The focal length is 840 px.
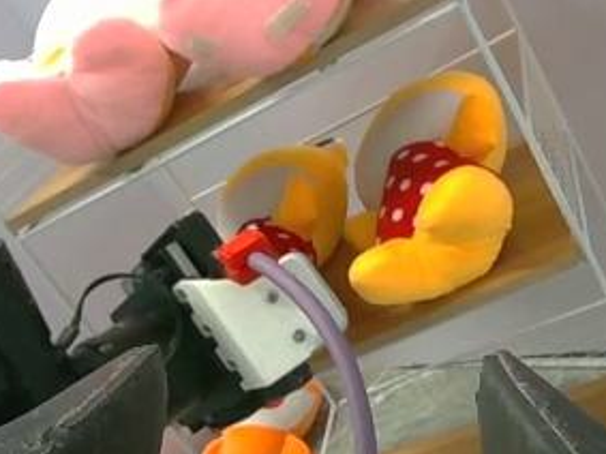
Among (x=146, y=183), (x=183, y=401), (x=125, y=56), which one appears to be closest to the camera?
(x=183, y=401)

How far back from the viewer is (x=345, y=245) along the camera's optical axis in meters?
0.609

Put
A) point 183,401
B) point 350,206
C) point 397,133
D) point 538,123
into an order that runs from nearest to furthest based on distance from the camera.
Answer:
1. point 183,401
2. point 397,133
3. point 538,123
4. point 350,206

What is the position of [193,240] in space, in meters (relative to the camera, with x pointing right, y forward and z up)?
(-0.052, 0.405, -0.007)

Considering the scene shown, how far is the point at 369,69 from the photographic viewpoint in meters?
0.693

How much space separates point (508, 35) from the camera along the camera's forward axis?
59.3cm

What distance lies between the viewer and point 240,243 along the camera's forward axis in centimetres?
34.7

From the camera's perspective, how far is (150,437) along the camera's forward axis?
14.0 centimetres

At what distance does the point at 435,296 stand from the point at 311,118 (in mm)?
319

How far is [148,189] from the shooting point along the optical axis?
3.135 ft

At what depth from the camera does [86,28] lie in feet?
1.399

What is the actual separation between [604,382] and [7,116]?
0.521 m

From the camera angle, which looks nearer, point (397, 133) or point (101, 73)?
point (101, 73)

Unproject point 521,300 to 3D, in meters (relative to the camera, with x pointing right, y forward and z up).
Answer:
(0.205, 0.776, -0.069)

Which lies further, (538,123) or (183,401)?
(538,123)

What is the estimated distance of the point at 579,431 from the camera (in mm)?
100

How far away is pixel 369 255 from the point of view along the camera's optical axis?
1.522 feet

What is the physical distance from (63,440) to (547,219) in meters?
0.424

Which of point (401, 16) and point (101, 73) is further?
point (101, 73)

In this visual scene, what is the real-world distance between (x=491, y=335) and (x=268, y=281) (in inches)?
20.44

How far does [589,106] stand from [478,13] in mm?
105

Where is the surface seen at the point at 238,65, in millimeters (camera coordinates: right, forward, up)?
(-30, 410, 77)

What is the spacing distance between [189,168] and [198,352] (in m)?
0.515
